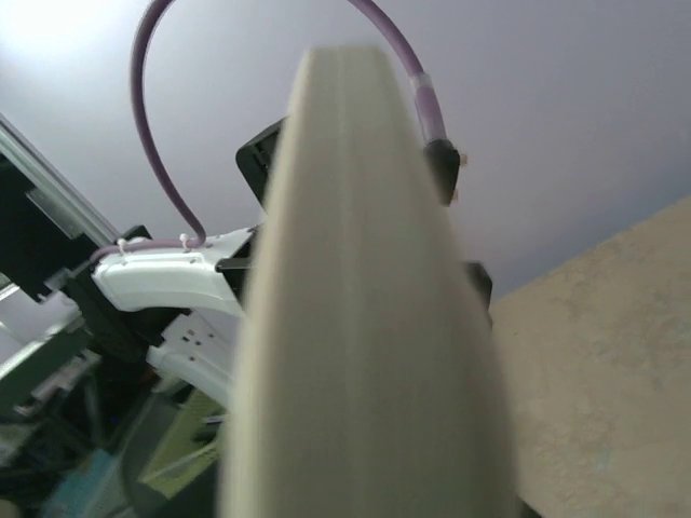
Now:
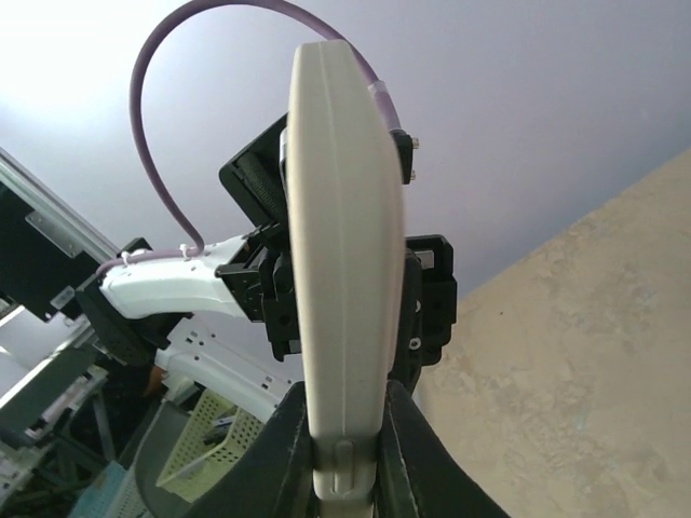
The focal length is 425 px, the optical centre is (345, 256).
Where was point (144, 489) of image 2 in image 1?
[128, 482]
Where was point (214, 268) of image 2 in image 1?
[215, 261]
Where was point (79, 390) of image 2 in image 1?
[73, 370]
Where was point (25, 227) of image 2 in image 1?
[26, 203]
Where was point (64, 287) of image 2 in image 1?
[59, 269]
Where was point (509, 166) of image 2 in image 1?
[534, 179]
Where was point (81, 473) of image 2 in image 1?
[68, 453]
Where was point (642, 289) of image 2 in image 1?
[674, 322]
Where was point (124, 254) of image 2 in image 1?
[121, 241]
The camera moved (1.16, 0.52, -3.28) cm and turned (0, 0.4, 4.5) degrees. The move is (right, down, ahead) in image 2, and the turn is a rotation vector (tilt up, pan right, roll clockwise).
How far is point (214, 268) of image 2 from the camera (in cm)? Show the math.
Match in image 1: (215, 261)
Lens distortion: small
Without the rotation = (215, 261) rotated by (0, -0.4, -4.5) degrees = (213, 271)
Disparity in y = 271 - 268 = 3 px, too small to triangulate
Depth by eye ≈ 35.8 cm
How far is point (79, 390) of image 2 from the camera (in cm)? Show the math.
Match in image 1: (73, 370)
Lens distortion: small
Without the rotation = (73, 370) rotated by (0, -0.4, -4.5) degrees = (79, 392)
Disparity in y = 392 - 390 = 2 px, too small to triangulate
Depth by eye ≈ 316.8 cm
